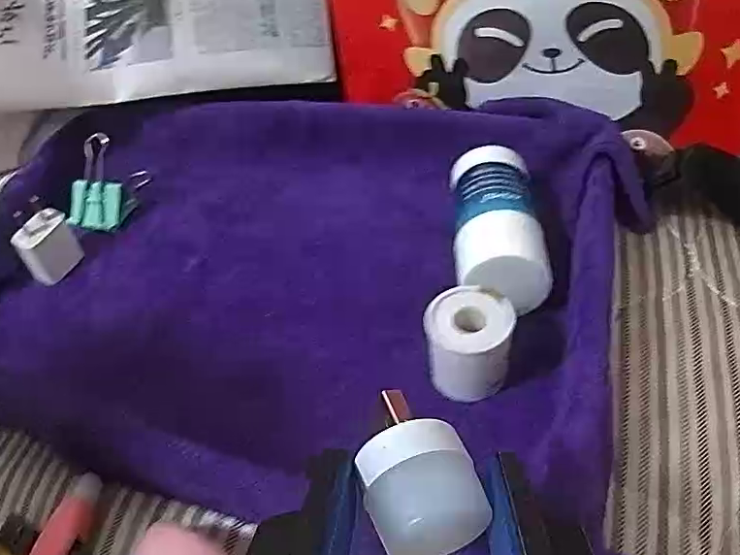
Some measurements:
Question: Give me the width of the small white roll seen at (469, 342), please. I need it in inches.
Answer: Roughly 1.1 inches

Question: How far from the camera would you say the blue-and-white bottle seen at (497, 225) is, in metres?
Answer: Roughly 0.225 metres

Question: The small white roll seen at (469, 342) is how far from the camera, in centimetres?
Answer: Roughly 19.6 centimetres

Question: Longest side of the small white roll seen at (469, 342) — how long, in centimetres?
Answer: Roughly 4.1 centimetres

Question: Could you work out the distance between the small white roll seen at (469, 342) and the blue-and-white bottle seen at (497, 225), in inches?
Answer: Roughly 2.1 inches

